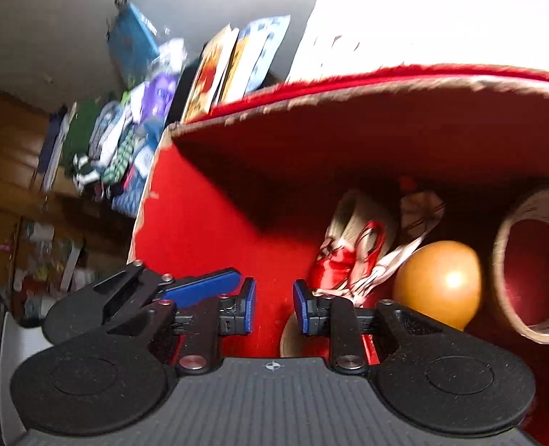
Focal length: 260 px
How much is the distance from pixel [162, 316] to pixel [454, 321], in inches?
5.4
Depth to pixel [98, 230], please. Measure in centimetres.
176.4
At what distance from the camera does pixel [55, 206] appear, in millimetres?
1544
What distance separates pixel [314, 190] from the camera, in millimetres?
224
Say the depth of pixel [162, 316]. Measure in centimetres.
7.6
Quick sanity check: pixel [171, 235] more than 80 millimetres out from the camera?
Yes.
